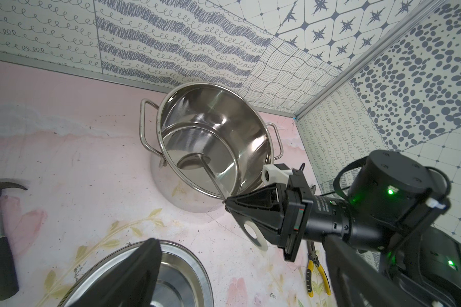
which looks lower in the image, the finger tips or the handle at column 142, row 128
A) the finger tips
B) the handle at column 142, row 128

A

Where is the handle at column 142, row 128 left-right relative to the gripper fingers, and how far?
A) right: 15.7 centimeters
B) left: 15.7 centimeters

B

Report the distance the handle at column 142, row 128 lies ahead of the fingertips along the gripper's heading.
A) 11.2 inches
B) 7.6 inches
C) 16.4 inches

B

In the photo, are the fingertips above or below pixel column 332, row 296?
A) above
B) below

A

